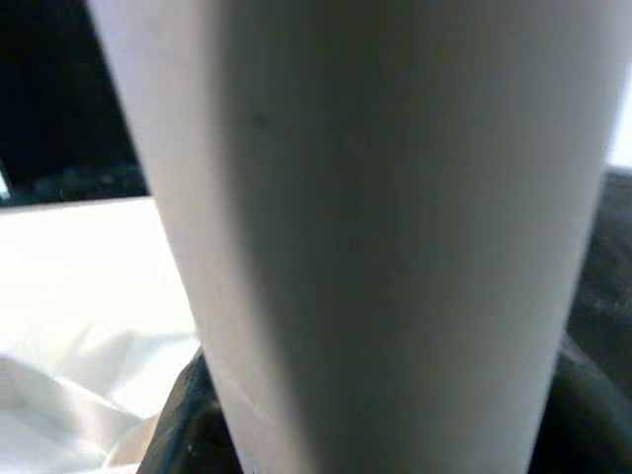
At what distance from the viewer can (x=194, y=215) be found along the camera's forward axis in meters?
0.054

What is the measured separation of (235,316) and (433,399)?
3.0 cm

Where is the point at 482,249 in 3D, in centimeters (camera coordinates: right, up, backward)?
(1.9, -0.2, -4.7)

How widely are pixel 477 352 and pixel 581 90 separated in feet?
0.114

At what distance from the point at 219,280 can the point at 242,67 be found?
1.11 inches

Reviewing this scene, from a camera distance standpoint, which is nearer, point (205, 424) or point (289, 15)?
point (289, 15)

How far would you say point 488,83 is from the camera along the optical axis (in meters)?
0.041

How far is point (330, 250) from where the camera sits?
0.153ft

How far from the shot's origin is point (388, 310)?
0.159 feet

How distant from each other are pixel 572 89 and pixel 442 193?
20 mm

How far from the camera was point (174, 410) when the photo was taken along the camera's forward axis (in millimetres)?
64

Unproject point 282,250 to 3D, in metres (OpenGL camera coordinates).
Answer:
(-0.004, -0.002, -0.048)

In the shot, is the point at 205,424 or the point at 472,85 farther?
the point at 205,424

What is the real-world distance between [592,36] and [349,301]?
1.58 inches

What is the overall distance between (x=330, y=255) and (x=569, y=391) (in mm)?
48

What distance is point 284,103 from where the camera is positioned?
0.043 m

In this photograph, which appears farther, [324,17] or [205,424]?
[205,424]

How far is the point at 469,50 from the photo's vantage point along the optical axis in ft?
0.129

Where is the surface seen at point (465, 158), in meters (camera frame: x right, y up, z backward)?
(0.016, 0.008, -0.043)

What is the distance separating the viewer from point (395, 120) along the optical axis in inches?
1.62

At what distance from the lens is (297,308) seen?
0.167ft
